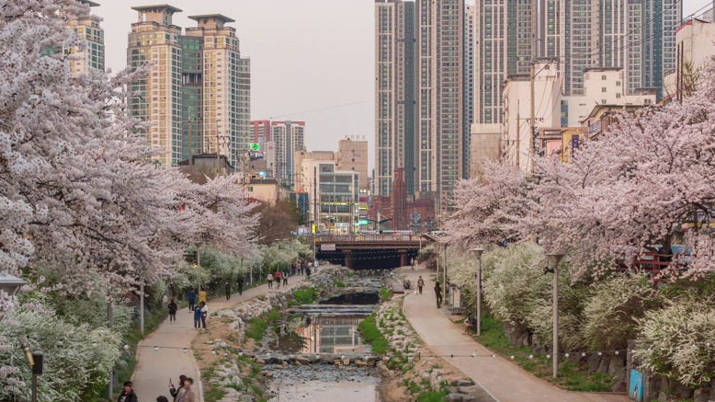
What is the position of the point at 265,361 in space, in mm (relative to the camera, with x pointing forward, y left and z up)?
(37199, 3695, -6407)

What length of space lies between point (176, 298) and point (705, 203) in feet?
113

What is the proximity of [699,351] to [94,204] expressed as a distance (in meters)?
12.2

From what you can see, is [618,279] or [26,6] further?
[618,279]

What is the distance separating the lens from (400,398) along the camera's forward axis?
1191 inches

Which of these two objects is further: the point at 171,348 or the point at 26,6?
the point at 171,348

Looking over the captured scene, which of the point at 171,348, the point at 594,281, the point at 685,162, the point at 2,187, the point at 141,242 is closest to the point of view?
the point at 2,187

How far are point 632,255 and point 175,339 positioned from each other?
17.9 m

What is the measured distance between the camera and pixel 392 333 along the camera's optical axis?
4234cm

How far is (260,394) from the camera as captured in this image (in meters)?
26.9

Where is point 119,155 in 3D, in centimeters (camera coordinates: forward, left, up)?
(2038, 527, 100)

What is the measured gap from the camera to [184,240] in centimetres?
3054

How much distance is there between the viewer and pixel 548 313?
28.7 m

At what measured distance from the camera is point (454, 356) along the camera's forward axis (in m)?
32.3

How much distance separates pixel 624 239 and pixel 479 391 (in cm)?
551

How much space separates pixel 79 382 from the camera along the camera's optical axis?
17.3m

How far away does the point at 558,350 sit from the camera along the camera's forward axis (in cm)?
2842

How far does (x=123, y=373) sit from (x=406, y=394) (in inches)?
376

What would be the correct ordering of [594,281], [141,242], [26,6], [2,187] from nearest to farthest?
[2,187], [26,6], [141,242], [594,281]

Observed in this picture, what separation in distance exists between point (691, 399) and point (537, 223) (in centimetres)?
909

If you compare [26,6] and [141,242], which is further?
[141,242]

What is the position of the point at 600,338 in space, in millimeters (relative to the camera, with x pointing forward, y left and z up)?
(24932, -6269, -3588)

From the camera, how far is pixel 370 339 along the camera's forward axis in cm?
4549
